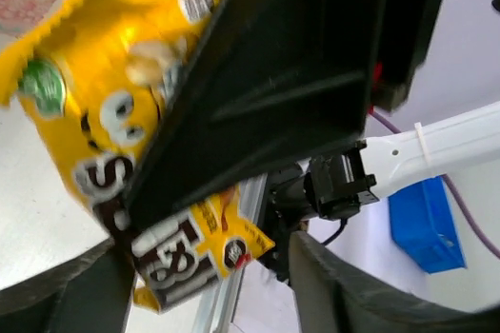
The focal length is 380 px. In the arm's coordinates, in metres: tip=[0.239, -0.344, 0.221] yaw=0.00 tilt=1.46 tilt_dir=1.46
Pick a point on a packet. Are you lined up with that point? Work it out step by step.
Packet: pixel (92, 74)
Spot straight below the gripper: (32, 316)
Gap right in the picture: about -0.072 m (measured parallel to the ground, though from here the point appears right of the landing spot)
Gap up in the picture: about 0.008 m
Picture right, in the arm's axes = (cos(yaw), sin(yaw)) = (cos(0.00), sin(0.00)) = (1.000, 0.000)
Picture up, in the arm's axes = (-sin(yaw), cos(yaw)) = (0.000, 1.000)
Move = gap right * picture right + gap up * picture up = -0.072 * (1.000, 0.000) + 0.008 * (0.000, 1.000) = (-0.072, 0.008) m
New position = tip + move = (0.239, -0.344) + (-0.072, 0.008) = (0.167, -0.336) m
Distance to move = sqrt((-0.072)^2 + 0.008^2) = 0.072 m
Lined up (within 0.02 m)? 0.072 >= 0.02, so no
